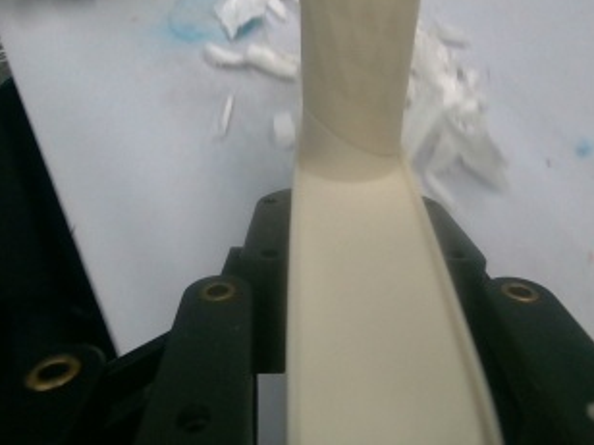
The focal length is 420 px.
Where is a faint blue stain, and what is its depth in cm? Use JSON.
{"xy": [193, 26], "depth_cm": 23.2}
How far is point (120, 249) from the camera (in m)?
0.170
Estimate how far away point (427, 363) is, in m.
0.066
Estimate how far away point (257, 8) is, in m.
0.241
